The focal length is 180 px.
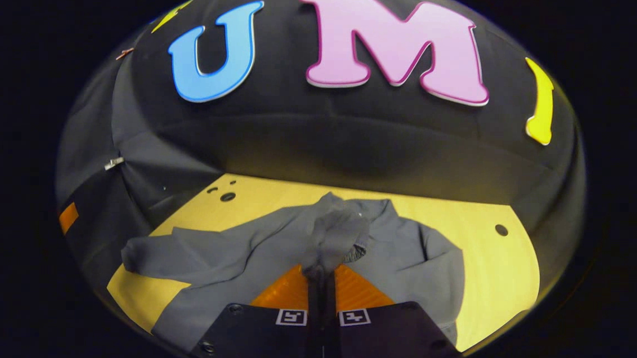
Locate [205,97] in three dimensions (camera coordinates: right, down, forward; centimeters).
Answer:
(-27.7, -23.1, 33.3)

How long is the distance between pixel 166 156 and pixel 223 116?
0.364 metres

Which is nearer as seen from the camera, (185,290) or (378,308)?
(378,308)

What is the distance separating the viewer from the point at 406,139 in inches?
13.23

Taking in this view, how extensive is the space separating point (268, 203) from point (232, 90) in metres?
0.345

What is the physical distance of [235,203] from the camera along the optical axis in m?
0.480

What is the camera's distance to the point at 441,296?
17.1 cm

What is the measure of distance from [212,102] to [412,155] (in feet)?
1.676

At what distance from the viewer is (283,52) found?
0.847 feet

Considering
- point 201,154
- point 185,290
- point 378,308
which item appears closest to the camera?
point 378,308

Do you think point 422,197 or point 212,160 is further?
point 212,160

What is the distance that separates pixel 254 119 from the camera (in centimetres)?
38.6

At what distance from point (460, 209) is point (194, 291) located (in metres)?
0.681

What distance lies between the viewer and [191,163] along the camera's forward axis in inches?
21.93

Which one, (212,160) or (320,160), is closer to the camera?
(320,160)

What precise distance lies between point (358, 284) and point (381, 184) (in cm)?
39.0

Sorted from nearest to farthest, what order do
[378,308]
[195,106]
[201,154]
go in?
1. [378,308]
2. [195,106]
3. [201,154]

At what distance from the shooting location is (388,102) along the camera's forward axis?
0.955 feet

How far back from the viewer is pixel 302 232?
375mm

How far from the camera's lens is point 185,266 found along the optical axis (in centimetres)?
24.9

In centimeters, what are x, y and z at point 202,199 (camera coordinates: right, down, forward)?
(-38.3, 7.3, 50.2)

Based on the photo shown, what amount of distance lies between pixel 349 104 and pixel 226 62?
300 mm

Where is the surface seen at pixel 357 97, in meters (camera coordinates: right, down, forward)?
(0.073, -0.176, 0.302)
